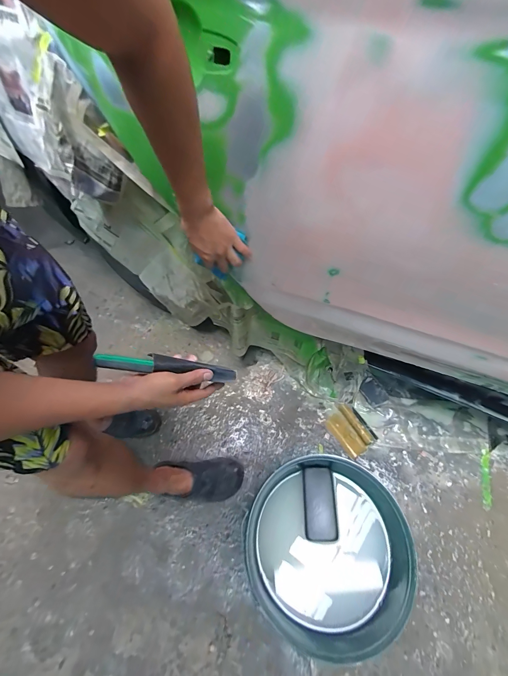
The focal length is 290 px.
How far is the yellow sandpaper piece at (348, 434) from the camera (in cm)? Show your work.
Edges: (332, 409), (366, 451)
Actual size ≈ 17.3 cm
Apparent size = √((366 − 332)² + (451 − 409)²) = 54 px
Distance from the camera = focal length × actual size ÷ apparent size = 290 × 17.3 ÷ 54 = 92.9 cm
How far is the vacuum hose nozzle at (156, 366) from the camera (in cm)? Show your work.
Edges: (94, 357), (236, 374)
Actual size ≈ 23.9 cm
Apparent size = √((236 − 94)² + (374 − 357)²) = 143 px
Distance from the camera = focal length × actual size ÷ apparent size = 290 × 23.9 ÷ 143 = 48.5 cm
